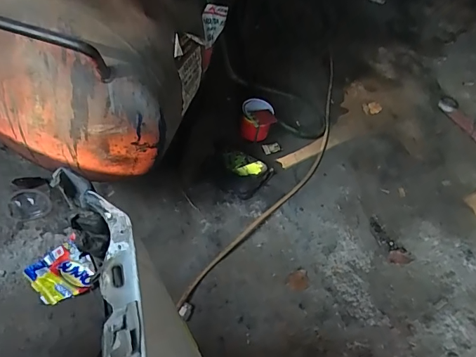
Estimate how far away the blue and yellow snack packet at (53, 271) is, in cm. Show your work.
Opposite edges: (36, 292), (89, 255)
Real span ≈ 11.1 cm
Span in pixels = √((89 − 36)² + (292 − 255)²) = 65 px
Focal length ≈ 390 px
Distance from the camera = focal length × real span ÷ span in pixels = 390 × 11.1 ÷ 65 = 66.6 cm
